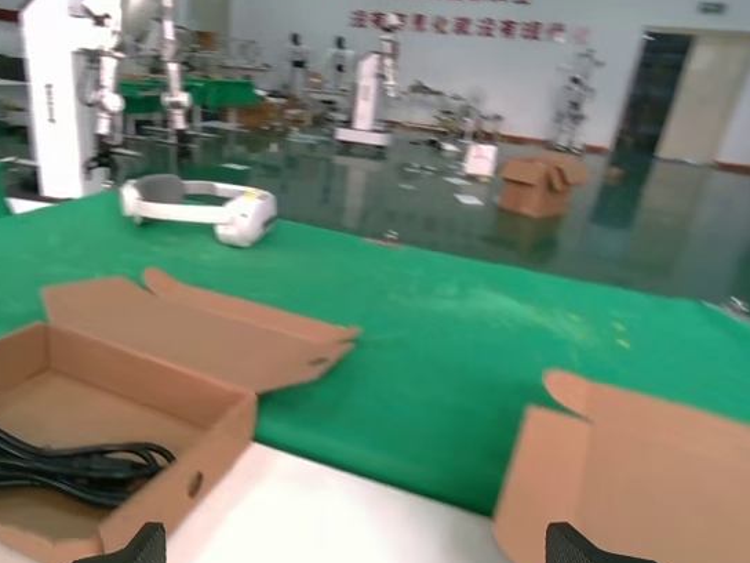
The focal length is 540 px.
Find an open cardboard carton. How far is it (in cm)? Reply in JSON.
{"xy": [541, 184], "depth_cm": 335.2}
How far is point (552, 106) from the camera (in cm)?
535.9
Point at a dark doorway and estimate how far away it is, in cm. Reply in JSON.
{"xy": [659, 90], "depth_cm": 510.8}
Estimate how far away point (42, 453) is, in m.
0.390
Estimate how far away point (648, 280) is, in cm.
283.7
